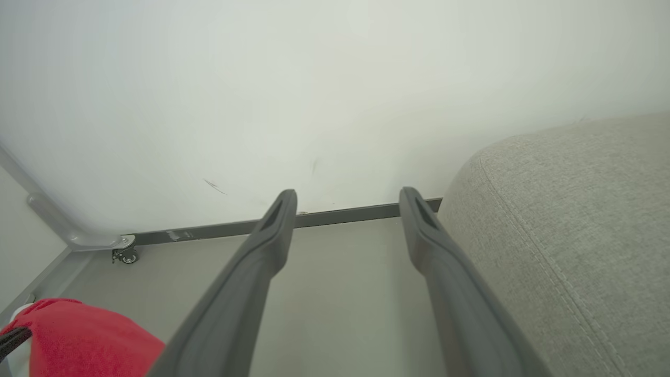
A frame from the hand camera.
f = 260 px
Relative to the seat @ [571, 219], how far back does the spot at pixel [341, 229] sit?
503 mm.
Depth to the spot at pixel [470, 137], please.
534 mm.
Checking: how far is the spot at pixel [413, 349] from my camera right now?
441 mm.
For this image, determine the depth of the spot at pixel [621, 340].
128 mm.
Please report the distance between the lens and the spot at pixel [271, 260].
83 mm.
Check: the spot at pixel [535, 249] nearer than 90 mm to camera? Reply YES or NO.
NO.
